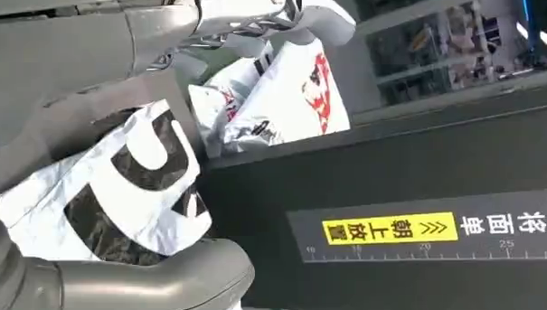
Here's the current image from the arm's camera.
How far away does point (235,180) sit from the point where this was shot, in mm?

That's 325 millimetres.

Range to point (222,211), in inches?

The depth is 13.5 inches.

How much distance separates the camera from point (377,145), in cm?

26.2 centimetres, roughly.

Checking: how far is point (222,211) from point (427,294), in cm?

About 17.4 centimetres, straight-line.

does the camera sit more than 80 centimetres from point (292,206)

No

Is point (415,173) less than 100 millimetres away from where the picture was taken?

No

